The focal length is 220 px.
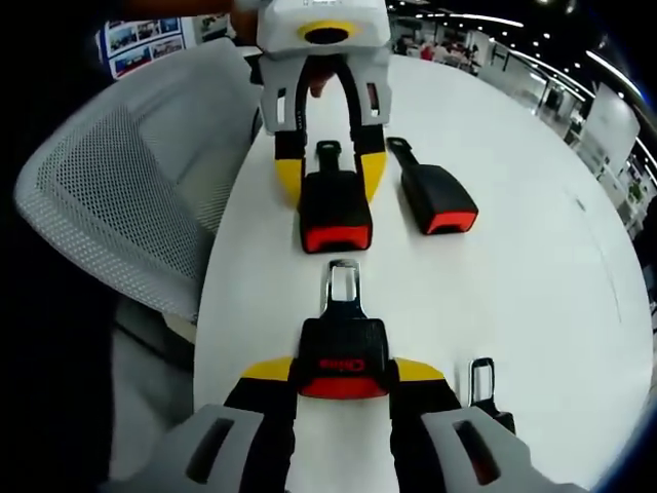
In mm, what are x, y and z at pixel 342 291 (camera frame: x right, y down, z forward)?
(4, 25, 150)

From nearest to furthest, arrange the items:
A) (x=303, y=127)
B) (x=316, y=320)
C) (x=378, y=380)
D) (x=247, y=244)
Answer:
(x=378, y=380), (x=316, y=320), (x=303, y=127), (x=247, y=244)

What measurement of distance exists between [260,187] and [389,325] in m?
0.178

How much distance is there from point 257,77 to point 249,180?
0.118 m

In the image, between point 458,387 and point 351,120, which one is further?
point 351,120

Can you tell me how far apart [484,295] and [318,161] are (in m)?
0.207

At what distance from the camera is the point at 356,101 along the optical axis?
0.132 metres

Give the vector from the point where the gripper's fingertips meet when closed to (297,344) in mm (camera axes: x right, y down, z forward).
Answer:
(-29, -3, 7)

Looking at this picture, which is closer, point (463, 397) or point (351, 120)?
point (463, 397)

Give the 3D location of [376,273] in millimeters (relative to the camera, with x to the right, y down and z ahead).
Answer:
(30, 14, 158)

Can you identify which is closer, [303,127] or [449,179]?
[303,127]

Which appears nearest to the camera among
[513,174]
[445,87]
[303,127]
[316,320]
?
[316,320]

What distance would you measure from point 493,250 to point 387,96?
163 mm

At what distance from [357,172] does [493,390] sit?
19.9 centimetres

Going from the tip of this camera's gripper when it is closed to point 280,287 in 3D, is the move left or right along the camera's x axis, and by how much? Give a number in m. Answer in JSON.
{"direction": "left", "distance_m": 0.044}

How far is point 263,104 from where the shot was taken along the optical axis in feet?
0.408

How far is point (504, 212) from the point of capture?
0.635ft

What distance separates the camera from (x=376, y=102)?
133mm

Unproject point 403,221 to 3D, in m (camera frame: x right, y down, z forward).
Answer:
(0.059, -0.029, 0.182)

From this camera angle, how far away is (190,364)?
17.7 centimetres

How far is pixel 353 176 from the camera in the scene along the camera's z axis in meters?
0.177

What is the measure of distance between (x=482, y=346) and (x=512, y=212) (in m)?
0.172

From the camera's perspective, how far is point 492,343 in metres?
0.125

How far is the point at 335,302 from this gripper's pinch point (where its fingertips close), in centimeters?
3.4

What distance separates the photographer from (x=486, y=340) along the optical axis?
0.418ft

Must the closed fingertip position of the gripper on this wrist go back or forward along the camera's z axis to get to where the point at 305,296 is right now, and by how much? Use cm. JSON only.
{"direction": "forward", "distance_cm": 2.4}

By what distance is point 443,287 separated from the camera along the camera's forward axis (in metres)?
0.151
